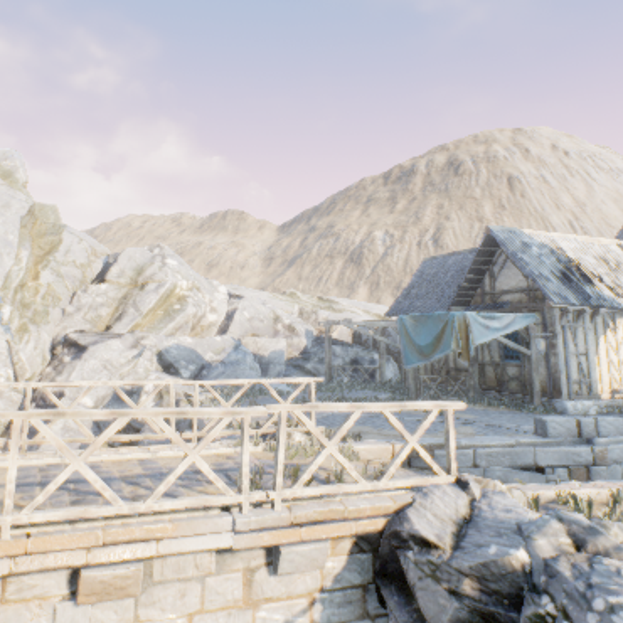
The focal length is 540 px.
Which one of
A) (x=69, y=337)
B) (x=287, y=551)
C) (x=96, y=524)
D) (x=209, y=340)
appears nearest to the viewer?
(x=96, y=524)

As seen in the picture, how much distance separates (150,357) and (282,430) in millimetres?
18303

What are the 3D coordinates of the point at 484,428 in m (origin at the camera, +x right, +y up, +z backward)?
(4.34, -2.84, -15.05)

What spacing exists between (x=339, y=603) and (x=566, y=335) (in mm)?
14486

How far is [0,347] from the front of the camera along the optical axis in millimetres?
21703

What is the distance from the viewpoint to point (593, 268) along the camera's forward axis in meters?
21.4

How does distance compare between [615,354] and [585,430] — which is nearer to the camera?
[585,430]

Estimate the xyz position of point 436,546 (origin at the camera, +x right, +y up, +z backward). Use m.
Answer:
(1.35, -2.55, -6.71)

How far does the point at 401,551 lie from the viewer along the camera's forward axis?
6995 millimetres

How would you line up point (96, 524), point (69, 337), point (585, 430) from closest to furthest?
1. point (96, 524)
2. point (585, 430)
3. point (69, 337)

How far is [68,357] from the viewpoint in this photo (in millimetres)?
22941

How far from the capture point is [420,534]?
6.86 meters

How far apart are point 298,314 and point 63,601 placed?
96.7 ft

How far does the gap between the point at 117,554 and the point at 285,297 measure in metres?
39.5

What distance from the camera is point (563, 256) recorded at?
21.3 metres

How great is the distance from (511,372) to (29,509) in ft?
59.4

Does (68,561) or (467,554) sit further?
(467,554)

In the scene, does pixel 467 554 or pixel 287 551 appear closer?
pixel 467 554

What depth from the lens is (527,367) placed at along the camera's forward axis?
63.4ft

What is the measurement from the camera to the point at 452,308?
74.0 feet

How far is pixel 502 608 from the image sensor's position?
6033 mm

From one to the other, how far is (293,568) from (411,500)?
173 cm

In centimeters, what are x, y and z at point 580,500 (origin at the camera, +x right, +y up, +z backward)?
(341, -234, -782)
